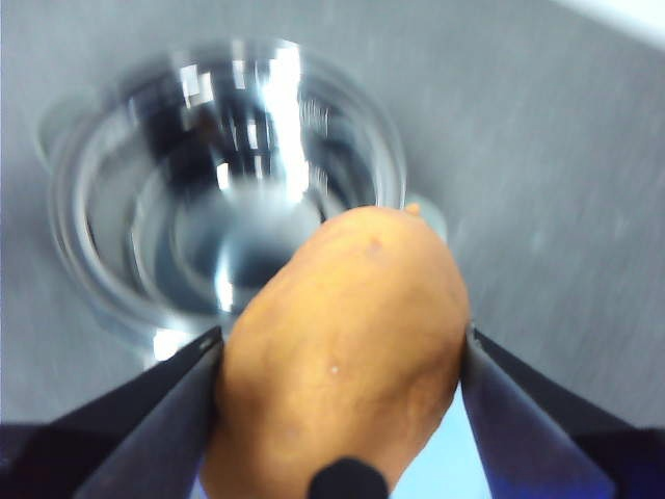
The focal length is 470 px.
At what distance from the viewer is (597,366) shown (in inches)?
16.58

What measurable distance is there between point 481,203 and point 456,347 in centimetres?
38.3

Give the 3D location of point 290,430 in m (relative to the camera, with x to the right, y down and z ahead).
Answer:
(-0.010, 0.036, 0.092)

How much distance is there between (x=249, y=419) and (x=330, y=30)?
54.2 cm

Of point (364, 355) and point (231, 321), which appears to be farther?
point (231, 321)

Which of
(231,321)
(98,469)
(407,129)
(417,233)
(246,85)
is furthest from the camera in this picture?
(407,129)

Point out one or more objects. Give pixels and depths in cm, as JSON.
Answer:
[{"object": "golden-brown potato", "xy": [343, 355], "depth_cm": 9.5}]

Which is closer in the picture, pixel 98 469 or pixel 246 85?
pixel 98 469

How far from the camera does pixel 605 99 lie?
1.737 ft

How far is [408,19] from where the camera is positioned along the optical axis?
0.565 m

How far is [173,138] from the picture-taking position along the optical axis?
37.9 cm

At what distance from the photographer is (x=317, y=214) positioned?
1.379 ft

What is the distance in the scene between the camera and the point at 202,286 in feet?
1.300

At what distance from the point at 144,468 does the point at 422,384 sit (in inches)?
2.28

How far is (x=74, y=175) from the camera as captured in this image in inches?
12.30

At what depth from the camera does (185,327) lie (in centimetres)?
28.1

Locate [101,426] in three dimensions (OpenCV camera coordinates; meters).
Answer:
(-0.040, 0.030, 0.079)

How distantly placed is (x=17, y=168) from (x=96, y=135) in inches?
7.74
